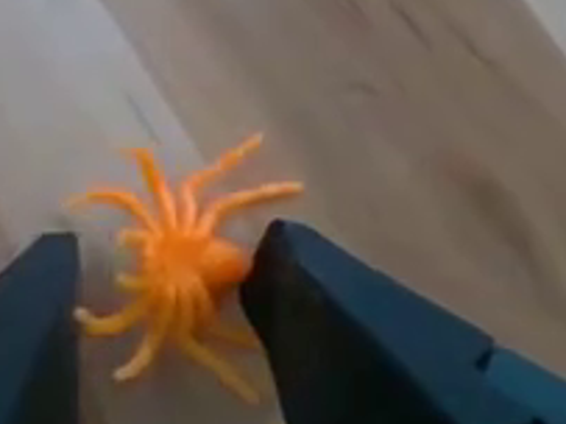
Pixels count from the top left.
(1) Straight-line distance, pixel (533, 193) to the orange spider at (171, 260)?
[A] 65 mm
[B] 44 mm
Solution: [B]
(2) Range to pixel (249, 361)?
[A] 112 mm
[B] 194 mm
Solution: [A]
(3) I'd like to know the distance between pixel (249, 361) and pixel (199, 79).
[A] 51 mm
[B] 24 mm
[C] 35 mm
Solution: [C]
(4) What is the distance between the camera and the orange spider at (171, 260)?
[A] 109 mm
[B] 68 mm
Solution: [A]
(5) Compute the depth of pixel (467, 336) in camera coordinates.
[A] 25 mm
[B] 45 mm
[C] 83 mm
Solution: [C]
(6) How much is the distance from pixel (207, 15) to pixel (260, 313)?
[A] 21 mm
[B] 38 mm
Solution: [B]
